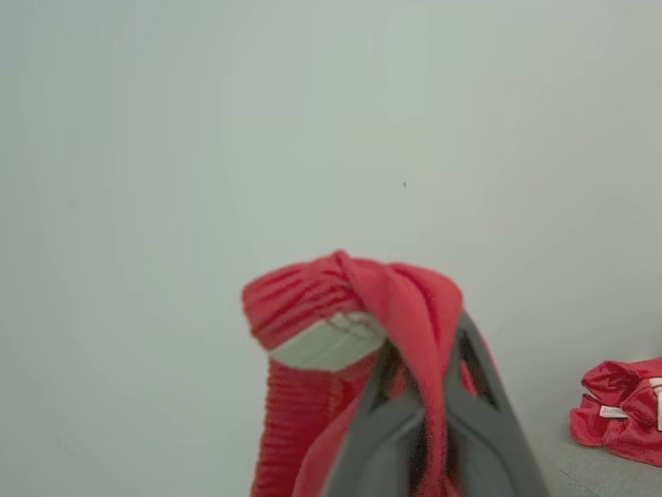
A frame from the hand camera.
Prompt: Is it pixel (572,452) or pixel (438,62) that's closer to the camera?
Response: pixel (572,452)

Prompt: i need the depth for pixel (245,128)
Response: approximately 57.7 cm

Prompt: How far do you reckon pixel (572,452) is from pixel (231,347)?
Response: approximately 39.5 cm

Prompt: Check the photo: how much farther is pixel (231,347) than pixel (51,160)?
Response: approximately 10.8 cm

